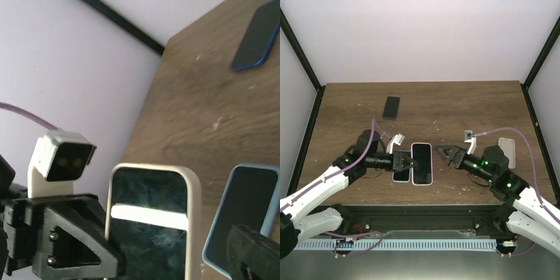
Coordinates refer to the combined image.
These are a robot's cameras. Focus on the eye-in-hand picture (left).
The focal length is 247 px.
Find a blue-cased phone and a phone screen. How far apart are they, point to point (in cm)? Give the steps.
Blue-cased phone: at (245, 214), depth ≈ 32.2 cm
Phone screen: at (150, 252), depth ≈ 16.3 cm
Offset across the image ≈ 15.1 cm
Depth offset = 32.2 − 16.3 = 15.9 cm
Distance = √(offset across the image² + depth offset²) = √(15.1² + 15.9²) = 21.9 cm
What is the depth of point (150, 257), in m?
0.16
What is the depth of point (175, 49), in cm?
75.2
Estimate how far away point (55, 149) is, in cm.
20.8
